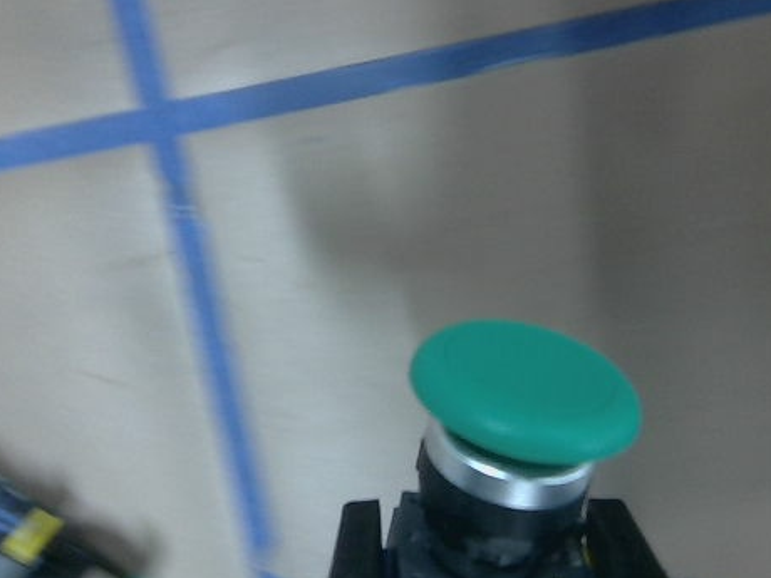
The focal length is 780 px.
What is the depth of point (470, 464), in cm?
12.5
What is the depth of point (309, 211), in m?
0.230
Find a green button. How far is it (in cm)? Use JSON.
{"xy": [515, 389], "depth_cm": 13.2}
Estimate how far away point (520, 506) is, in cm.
12.4
